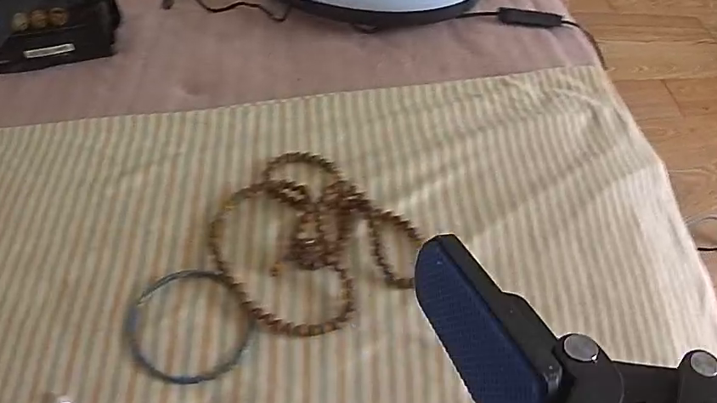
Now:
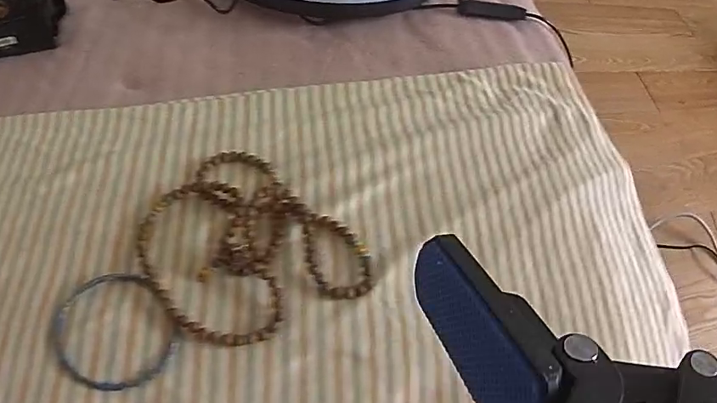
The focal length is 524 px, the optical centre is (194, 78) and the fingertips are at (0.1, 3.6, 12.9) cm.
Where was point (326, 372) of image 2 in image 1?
[396, 359]
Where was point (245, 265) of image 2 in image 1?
[317, 259]
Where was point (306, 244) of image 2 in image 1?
[372, 238]
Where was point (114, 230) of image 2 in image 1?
[184, 229]
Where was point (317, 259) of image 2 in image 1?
[383, 252]
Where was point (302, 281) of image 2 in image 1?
[369, 273]
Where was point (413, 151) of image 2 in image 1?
[466, 150]
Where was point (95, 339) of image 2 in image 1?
[170, 335]
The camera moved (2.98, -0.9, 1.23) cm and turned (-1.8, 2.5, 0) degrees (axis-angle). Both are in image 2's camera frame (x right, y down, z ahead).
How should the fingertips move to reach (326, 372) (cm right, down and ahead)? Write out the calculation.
Match in image 1: (396, 359)
Lens distortion: too large to triangulate
Depth ≈ 23.5 cm
Right of the camera ≈ 6.9 cm
Down from the camera ≈ 15.2 cm
Offset = (right, down, depth) − fingertips = (6.9, 15.2, 23.5) − (0.1, 3.6, 12.9) = (6.8, 11.6, 10.6) cm
Would the fingertips close on that exact spot? no
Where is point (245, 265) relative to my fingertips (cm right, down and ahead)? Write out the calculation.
Match in image 1: (317, 259)
Lens distortion: too large to triangulate
Depth ≈ 28.5 cm
Right of the camera ≈ 3.0 cm
Down from the camera ≈ 10.6 cm
Offset = (right, down, depth) − fingertips = (3.0, 10.6, 28.5) − (0.1, 3.6, 12.9) = (2.9, 7.0, 15.6) cm
Would the fingertips close on that exact spot? no
